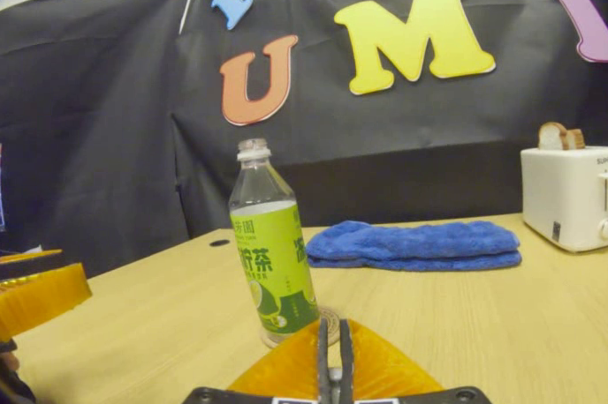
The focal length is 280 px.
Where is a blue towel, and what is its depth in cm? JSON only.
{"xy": [461, 244], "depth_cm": 35.2}
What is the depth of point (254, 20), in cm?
76.8
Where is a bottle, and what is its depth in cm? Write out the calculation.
Position in the image: (261, 203)
Endpoints: (238, 248), (300, 233)
Apparent size = √((300 − 238)² + (248 − 233)²) = 64 px
Physical size ≈ 5.3 cm
Depth = focal length × physical size ÷ apparent size = 280 × 5.3 ÷ 64 = 23.2 cm
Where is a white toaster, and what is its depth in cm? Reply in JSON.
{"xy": [571, 176], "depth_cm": 27.9}
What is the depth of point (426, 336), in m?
0.22
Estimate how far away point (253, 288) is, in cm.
22.4
